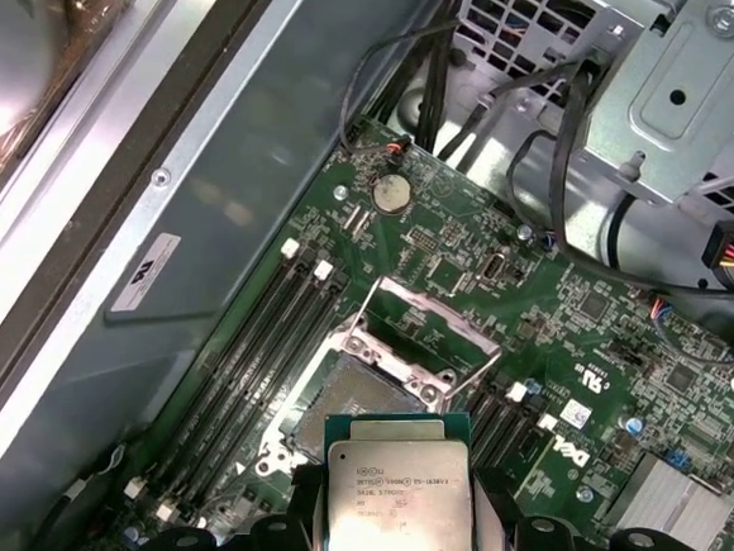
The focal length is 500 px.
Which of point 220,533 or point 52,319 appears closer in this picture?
point 52,319

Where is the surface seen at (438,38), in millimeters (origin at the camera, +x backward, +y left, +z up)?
(-277, -40, 132)

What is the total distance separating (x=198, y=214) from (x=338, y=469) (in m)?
0.096

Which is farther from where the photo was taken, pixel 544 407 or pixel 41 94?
pixel 41 94

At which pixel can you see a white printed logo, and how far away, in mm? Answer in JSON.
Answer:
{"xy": [572, 450], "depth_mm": 263}

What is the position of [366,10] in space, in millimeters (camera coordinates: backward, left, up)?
(-201, 0, 107)

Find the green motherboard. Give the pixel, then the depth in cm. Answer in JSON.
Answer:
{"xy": [591, 340], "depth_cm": 26.6}

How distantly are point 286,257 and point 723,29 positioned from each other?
208 mm

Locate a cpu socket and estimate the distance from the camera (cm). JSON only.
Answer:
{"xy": [392, 366], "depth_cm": 26.1}

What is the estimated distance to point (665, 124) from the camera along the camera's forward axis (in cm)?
18.7

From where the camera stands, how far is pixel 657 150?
18.7cm

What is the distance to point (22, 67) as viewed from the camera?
285 mm

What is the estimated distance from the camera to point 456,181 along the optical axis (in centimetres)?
27.2

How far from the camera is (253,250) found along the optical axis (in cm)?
26.3

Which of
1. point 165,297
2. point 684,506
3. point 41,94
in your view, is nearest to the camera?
point 165,297

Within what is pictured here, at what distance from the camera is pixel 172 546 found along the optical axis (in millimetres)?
100

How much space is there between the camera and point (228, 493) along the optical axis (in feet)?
0.879

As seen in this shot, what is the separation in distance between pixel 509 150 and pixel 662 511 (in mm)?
205

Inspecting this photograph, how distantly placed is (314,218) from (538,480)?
0.183 m

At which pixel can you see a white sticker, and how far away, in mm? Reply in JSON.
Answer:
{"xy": [148, 272], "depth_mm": 165}

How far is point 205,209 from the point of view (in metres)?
0.175
